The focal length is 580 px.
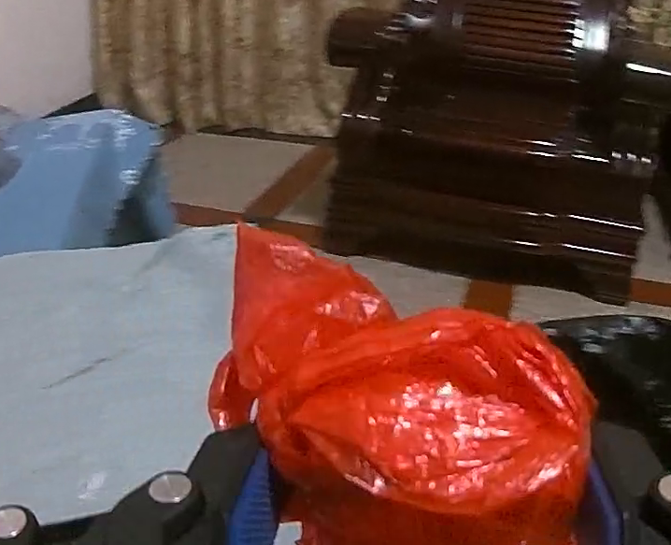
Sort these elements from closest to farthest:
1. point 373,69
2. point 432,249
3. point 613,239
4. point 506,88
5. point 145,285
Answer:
point 145,285 < point 613,239 < point 373,69 < point 432,249 < point 506,88

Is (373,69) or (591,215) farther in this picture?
(373,69)

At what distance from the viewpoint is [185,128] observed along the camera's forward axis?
96.43 inches

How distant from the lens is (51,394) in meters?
0.42

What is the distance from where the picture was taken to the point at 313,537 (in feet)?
0.32

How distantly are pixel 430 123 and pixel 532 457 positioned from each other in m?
1.37

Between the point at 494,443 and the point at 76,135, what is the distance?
1.04 meters

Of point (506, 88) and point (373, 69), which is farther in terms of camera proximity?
point (506, 88)

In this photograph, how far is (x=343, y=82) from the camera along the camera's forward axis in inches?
86.18

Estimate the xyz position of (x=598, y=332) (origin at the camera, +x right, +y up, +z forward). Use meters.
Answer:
(0.210, -0.050, 0.428)

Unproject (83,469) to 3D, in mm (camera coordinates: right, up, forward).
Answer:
(-181, -138, 362)

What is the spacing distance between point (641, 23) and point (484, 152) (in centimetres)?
78.9

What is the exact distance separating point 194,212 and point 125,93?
3.575 feet

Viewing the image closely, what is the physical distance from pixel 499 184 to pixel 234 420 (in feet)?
4.14

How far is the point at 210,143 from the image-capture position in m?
2.30

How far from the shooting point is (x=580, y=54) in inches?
61.56

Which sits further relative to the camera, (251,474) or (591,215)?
(591,215)

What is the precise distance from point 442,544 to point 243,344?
1.97 inches

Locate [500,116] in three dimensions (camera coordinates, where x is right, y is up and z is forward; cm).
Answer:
(44.0, 42.3, 146.8)

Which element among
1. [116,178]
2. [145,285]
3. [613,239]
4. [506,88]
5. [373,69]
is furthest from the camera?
[506,88]

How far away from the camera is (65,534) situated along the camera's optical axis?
0.249ft

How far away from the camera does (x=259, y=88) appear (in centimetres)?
228.7

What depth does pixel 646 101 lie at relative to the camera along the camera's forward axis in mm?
1060
